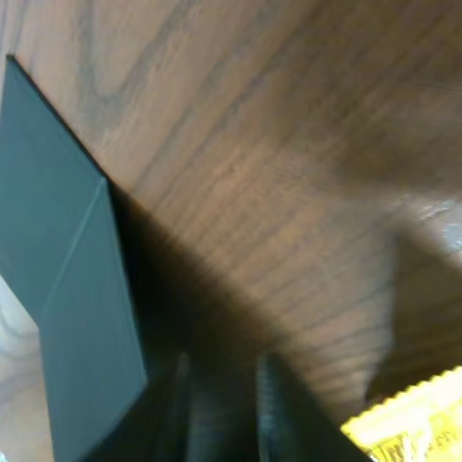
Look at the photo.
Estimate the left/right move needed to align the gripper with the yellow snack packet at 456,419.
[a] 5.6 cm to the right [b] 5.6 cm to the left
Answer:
[a] 5.6 cm to the right
